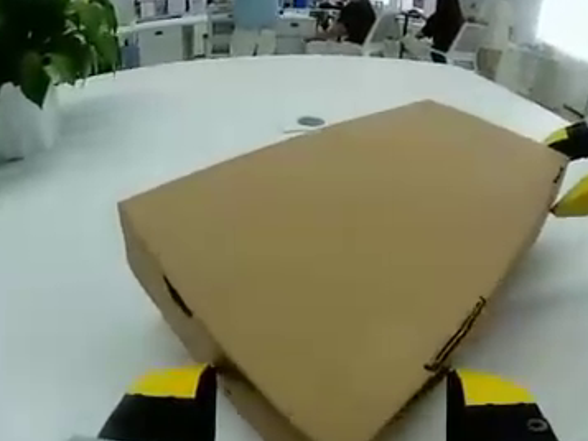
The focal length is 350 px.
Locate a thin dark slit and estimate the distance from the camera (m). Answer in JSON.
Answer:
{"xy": [457, 338], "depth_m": 0.097}

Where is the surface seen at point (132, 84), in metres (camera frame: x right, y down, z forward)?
(-0.391, -0.315, 0.716)

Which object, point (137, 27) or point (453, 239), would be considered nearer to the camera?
point (453, 239)

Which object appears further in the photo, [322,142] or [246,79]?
[246,79]

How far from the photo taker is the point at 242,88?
2.144 feet

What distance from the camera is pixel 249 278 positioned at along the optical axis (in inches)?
4.65

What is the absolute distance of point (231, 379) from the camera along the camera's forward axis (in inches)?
4.23

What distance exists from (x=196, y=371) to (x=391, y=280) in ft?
0.240

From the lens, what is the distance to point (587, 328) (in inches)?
7.53

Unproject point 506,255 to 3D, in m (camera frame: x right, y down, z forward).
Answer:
(0.089, 0.016, 0.126)

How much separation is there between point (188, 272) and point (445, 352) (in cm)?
9.1

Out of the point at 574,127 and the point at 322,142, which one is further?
the point at 574,127

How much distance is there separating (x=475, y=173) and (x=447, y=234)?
0.077 meters

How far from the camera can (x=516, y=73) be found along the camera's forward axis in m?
2.959

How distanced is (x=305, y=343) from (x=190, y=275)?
49 millimetres

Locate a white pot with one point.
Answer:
(22, 125)

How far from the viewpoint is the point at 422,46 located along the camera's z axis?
2.667 metres

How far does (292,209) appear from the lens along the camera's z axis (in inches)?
5.89

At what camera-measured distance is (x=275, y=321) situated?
104mm
